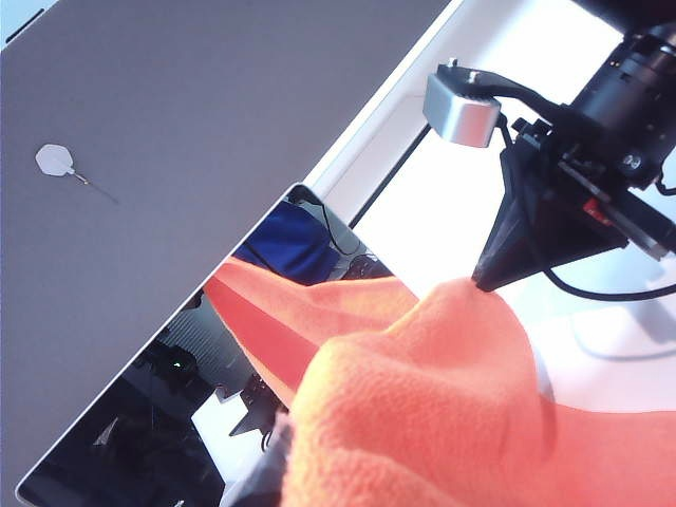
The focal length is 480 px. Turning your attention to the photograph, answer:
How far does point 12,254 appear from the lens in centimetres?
46.9

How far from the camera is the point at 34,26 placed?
43.4cm

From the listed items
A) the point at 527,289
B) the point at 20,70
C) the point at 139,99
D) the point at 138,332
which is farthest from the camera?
the point at 138,332

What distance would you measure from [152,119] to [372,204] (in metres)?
0.261

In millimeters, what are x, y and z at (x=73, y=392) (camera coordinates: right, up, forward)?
(-306, -154, 539)

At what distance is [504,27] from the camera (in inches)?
25.83

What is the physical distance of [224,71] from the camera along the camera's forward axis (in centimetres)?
55.2

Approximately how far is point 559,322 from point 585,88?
0.176 meters

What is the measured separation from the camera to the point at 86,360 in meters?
0.538

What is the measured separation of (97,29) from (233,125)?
16.5cm

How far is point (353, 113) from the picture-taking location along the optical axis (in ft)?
2.237

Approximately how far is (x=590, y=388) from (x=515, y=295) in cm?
9.6

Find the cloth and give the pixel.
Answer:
(444,413)

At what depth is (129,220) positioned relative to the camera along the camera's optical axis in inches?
20.82

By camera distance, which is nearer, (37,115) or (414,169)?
(37,115)

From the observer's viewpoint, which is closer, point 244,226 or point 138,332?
point 138,332

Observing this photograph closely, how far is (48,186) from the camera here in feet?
1.553

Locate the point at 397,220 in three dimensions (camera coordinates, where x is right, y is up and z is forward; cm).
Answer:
(5.7, 3.9, 53.4)
